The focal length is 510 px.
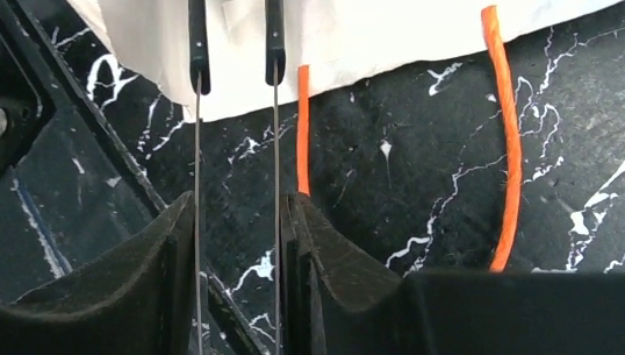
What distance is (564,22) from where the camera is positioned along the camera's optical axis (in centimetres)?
18.0

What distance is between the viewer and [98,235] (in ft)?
0.864

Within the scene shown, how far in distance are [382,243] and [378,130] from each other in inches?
1.75

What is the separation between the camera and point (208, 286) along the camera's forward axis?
0.766 feet

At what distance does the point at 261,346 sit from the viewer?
0.223 m

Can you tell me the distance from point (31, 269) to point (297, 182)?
17.4 centimetres

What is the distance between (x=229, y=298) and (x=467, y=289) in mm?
205

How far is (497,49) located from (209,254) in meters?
0.149

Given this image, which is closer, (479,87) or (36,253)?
(479,87)

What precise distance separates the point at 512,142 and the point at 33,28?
27.0cm

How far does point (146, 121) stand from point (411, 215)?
139 mm

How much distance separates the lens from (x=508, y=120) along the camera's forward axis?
0.185 metres

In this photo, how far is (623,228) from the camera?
0.570 feet

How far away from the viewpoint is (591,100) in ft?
0.581

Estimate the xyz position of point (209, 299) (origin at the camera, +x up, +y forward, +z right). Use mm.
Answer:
(-56, 233, -48)

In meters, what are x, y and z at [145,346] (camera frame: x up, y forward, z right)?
(-0.027, 0.082, -0.027)

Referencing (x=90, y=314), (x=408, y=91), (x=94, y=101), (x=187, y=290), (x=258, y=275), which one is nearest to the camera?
(x=90, y=314)

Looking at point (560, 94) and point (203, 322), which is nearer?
point (560, 94)

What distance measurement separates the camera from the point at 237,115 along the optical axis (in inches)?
9.01

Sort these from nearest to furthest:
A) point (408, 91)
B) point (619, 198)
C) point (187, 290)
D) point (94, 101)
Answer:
point (187, 290), point (619, 198), point (408, 91), point (94, 101)

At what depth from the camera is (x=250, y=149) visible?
0.226 metres

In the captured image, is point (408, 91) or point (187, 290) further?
point (408, 91)

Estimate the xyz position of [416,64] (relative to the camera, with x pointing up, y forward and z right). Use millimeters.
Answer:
(44, 199, 40)
